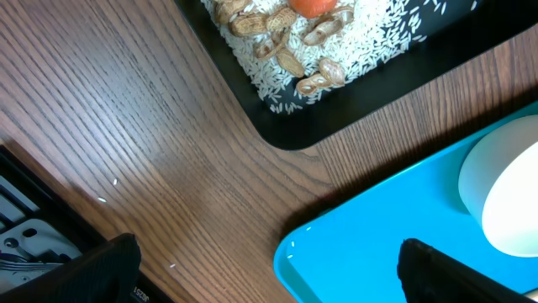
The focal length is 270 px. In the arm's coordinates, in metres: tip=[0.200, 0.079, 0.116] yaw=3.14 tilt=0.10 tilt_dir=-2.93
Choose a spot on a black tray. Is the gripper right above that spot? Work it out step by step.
Black tray: pixel (464, 33)
Going straight down, the gripper lands at: (254, 128)
Offset right in the picture ≈ 0.135 m
Offset up in the picture ≈ 0.068 m
Picture right, in the arm's axes = (cos(yaw), sin(yaw)) = (cos(3.14), sin(3.14)) = (-1.000, 0.002)
Picture up, in the arm's axes = (-sin(yaw), cos(yaw)) = (-0.002, -1.000)
Move = offset right × picture right + offset up × picture up = 0.135 × (-1.000, 0.002) + 0.068 × (-0.002, -1.000) = (-0.135, -0.068) m
Target = tip + move = (0.200, 0.079) + (-0.135, -0.068) = (0.065, 0.011) m
Distance to move = √((-0.135)² + (-0.068)²) = 0.151 m
Lined up (within 0.02 m)? 0.151 ≥ 0.02, so no
